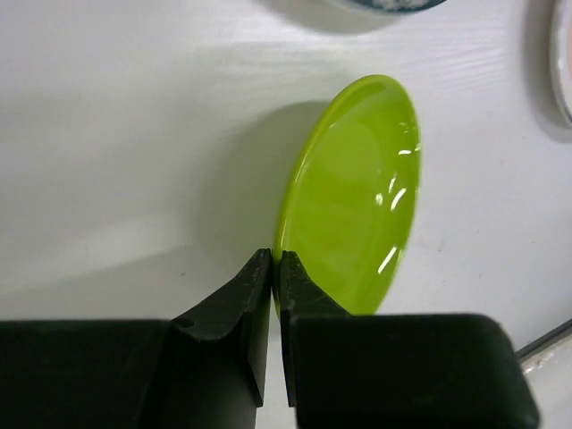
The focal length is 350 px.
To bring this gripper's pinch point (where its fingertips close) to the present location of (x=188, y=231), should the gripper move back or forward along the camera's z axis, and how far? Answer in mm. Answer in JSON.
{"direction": "forward", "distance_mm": 36}

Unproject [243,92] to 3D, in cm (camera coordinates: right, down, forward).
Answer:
(-2.3, -6.5, 17.8)

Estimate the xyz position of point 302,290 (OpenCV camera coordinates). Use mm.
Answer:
(4, 20, 96)

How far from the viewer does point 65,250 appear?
0.164 metres

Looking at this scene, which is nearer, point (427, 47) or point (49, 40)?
point (49, 40)

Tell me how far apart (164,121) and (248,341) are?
129mm

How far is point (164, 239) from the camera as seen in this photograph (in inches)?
7.14

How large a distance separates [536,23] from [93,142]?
1.004 feet

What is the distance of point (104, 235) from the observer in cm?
16.9

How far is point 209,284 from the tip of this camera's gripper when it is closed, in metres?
0.067

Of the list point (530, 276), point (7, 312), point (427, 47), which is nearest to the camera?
point (7, 312)

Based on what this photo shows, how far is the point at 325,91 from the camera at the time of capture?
0.197m

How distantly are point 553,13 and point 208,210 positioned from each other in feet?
0.950

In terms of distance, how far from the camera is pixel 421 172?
0.803 ft

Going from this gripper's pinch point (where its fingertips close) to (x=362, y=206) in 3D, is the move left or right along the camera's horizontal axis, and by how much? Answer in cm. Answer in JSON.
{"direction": "right", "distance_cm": 5.1}

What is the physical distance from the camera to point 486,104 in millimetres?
254

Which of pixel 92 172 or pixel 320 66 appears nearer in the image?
pixel 92 172

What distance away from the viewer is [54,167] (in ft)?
0.502

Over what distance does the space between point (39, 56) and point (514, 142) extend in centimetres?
31.5

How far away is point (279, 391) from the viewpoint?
244mm

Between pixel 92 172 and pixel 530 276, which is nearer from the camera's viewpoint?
pixel 92 172

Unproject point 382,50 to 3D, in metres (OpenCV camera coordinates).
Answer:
(0.055, -0.100, 0.205)

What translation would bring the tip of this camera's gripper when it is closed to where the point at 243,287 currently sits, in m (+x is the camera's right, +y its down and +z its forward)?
(-0.007, 0.003, -0.050)

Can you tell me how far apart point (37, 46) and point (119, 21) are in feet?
0.111

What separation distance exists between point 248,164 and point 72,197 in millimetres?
86

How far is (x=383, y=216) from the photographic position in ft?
0.740

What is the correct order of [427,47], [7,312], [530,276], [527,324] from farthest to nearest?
[527,324] > [530,276] > [427,47] > [7,312]
